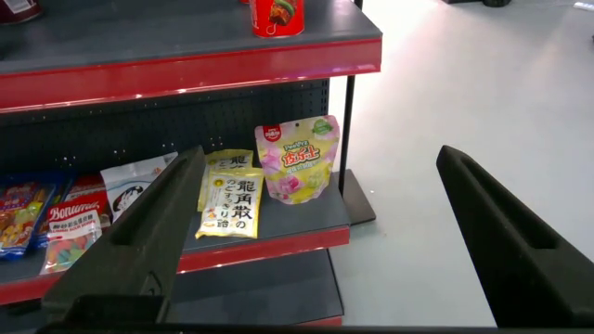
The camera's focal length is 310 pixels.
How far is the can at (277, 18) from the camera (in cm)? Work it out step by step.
True size ≈ 6.0 cm
Edges: (251, 18), (303, 18)
Size in the image = 303 − 251 = 52 px
Depth = focal length × true size / size in the image = 310 × 6.0 / 52 = 35.8 cm
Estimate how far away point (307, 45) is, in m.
0.351
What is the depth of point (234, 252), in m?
0.644
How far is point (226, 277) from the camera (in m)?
1.005
